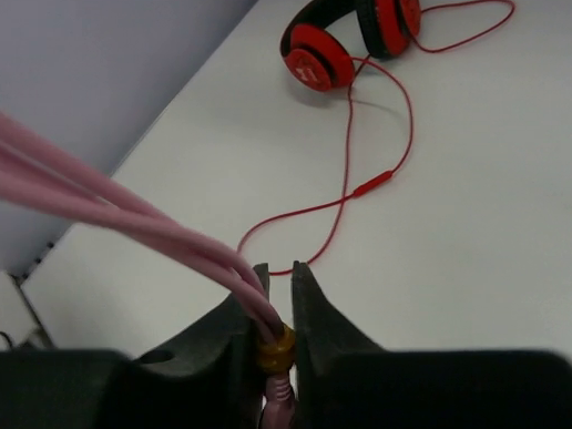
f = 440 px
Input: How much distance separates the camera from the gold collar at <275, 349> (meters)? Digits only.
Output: 0.108
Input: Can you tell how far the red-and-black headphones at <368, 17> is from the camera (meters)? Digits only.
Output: 0.447
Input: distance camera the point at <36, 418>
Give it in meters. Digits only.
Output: 0.031
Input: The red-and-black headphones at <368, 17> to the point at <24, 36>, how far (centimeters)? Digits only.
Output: 47.7
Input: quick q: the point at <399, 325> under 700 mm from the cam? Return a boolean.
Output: True
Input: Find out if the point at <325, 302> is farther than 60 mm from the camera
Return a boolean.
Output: True
